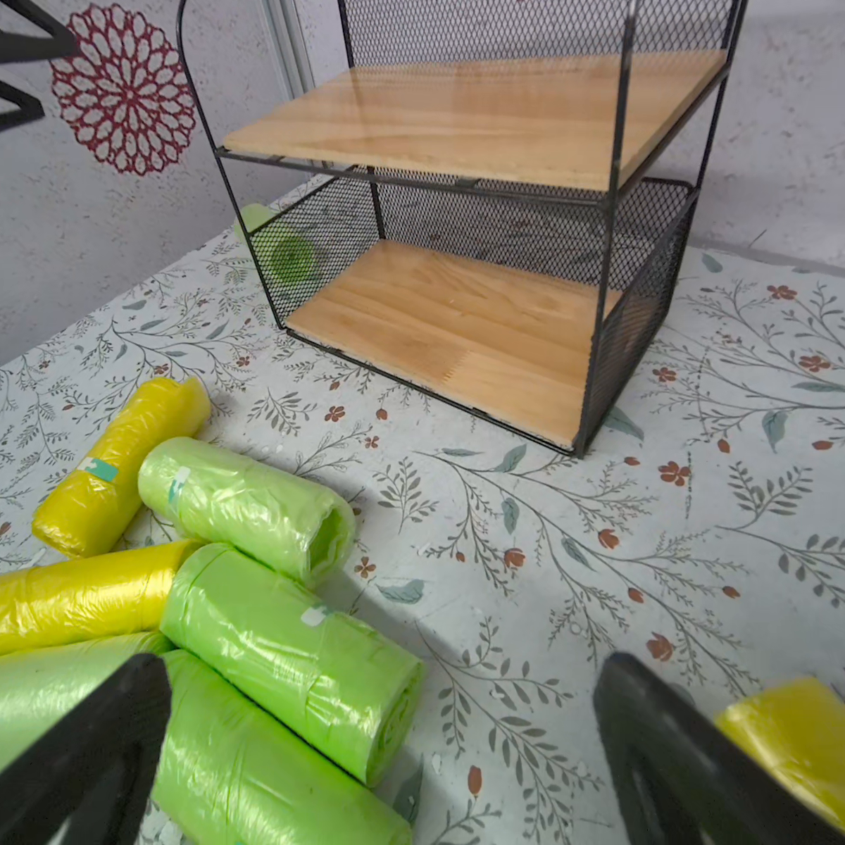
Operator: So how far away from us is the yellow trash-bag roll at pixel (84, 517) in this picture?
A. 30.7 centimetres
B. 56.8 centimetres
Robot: A.
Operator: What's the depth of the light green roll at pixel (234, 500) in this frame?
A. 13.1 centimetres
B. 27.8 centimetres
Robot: B.
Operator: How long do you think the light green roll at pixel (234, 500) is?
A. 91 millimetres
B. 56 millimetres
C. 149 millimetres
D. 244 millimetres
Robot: C.
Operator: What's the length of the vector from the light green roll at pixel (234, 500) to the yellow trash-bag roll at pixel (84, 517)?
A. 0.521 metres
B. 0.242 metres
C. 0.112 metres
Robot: C.
